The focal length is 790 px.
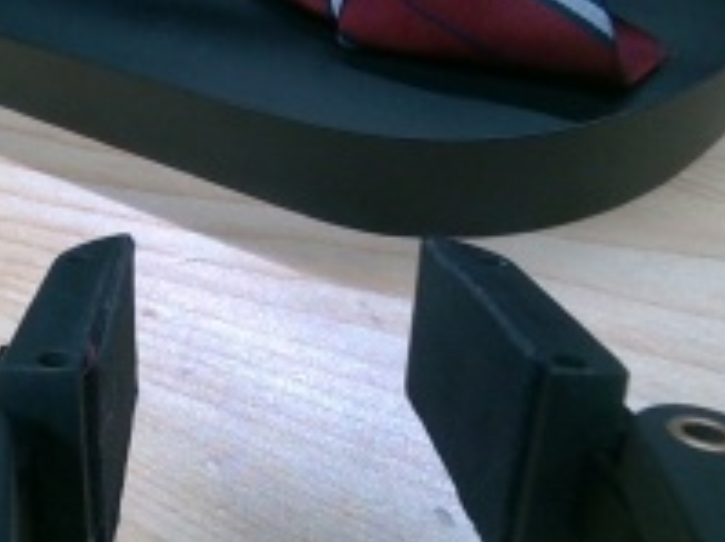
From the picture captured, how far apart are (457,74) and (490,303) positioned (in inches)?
4.79

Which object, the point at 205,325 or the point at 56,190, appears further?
the point at 56,190

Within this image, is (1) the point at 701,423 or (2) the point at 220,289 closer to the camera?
(1) the point at 701,423

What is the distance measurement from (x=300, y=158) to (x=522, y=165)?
4.3 centimetres

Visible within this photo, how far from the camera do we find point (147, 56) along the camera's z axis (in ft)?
0.693

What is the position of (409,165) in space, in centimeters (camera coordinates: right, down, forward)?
(0.8, -2.0, 15.7)

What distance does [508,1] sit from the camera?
0.183 metres

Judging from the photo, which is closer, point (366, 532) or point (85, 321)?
point (85, 321)

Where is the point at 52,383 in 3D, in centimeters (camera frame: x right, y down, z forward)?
(-2.8, 1.0, 6.9)

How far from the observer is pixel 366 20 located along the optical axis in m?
0.196

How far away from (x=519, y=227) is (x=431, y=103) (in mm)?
41

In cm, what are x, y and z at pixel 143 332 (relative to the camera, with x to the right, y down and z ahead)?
(-4.6, 1.3, 16.3)

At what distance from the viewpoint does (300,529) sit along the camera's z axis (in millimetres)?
140

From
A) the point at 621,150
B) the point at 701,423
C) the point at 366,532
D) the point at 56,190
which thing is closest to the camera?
the point at 701,423

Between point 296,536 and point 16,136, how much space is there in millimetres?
129

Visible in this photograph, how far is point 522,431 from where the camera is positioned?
8.0 centimetres

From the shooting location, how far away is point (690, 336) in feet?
0.529

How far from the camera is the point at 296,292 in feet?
0.551

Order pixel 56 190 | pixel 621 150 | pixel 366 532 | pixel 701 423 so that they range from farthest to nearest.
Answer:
pixel 56 190, pixel 621 150, pixel 366 532, pixel 701 423

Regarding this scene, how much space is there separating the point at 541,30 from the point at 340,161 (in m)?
0.057

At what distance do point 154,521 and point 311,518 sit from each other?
0.093 ft

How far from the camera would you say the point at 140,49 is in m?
0.214

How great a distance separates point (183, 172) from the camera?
188 mm
